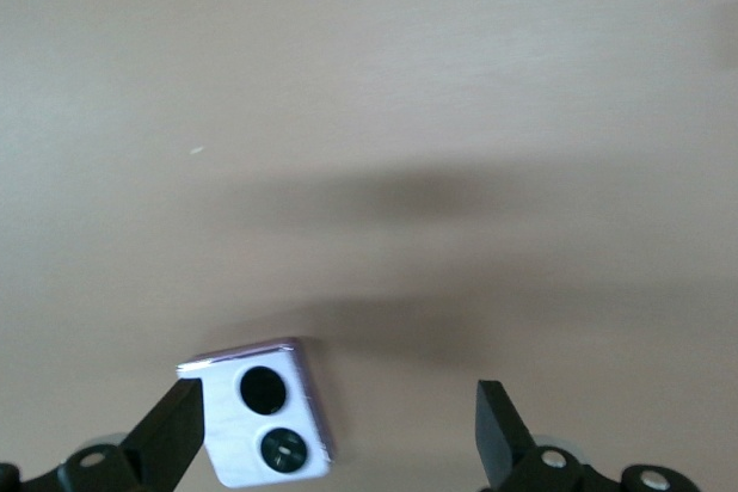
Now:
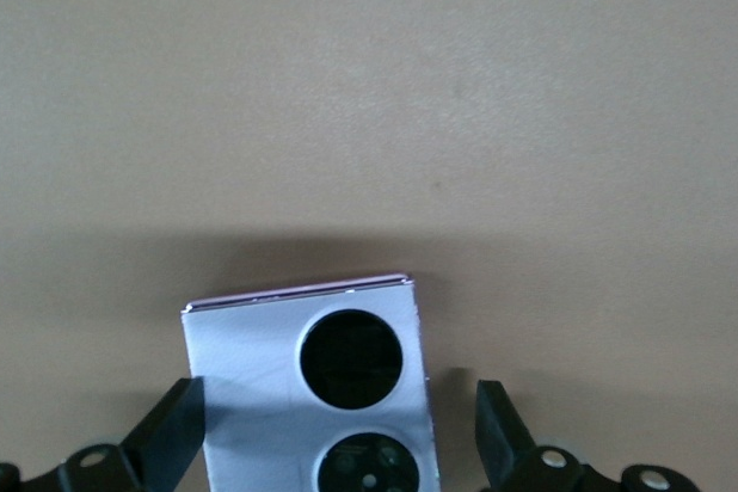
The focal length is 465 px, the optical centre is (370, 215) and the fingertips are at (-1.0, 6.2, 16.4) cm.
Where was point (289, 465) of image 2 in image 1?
[243, 443]
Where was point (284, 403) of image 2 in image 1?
[234, 413]
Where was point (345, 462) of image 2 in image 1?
[270, 441]
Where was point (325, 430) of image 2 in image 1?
[256, 425]
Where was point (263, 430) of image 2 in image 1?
[227, 427]
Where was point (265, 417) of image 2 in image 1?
[226, 420]
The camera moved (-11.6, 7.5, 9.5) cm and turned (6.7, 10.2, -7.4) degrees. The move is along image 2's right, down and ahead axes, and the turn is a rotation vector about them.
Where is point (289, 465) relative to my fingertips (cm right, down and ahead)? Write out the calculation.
In image 1: (243, 443)
Lens distortion: small
With the camera's turn undone = (243, 443) rotated by (-6.7, -10.2, 7.4) degrees = (98, 509)
Parallax in x = 98 - 289 = -191 px
Pixels from centre = 98 - 370 = -272 px
Depth = (focal length × move right - pixels from centre × move ahead) / parallax = (465 × (-11.6) - (-272) × 9.5) / (-191) = (-5394 - (-2584)) / (-191) = -2810 / (-191) = 14.7 cm
Right of the camera = (x - centre x) × depth / focal length = (289 - 370) × 14.7 / 465 = -2.6 cm
Down from the camera = (y - centre y) × depth / focal length = (465 - 215) × 14.7 / 465 = 7.9 cm
Offset = (right, down, depth) - fingertips = (-2.6, 7.9, 14.7) - (-1.0, 6.2, 16.4) = (-1.6, 1.7, -1.7) cm
Between the fingers? maybe
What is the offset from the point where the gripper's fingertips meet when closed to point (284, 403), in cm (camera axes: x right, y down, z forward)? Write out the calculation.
In image 1: (234, 413)
Lens distortion: small
With the camera's turn undone = (234, 413) rotated by (-6.7, -10.2, 7.4) degrees = (94, 472)
Parallax in x = 94 - 284 = -190 px
Pixels from centre = 94 - 370 = -276 px
Depth = (focal length × move right - pixels from centre × move ahead) / parallax = (465 × (-11.6) - (-276) × 9.5) / (-190) = (-5394 - (-2622)) / (-190) = -2772 / (-190) = 14.6 cm
Right of the camera = (x - centre x) × depth / focal length = (284 - 370) × 14.6 / 465 = -2.7 cm
Down from the camera = (y - centre y) × depth / focal length = (403 - 215) × 14.6 / 465 = 5.9 cm
Offset = (right, down, depth) - fingertips = (-2.7, 5.9, 14.6) - (-1.0, 6.2, 16.4) = (-1.7, -0.3, -1.8) cm
Between the fingers? yes
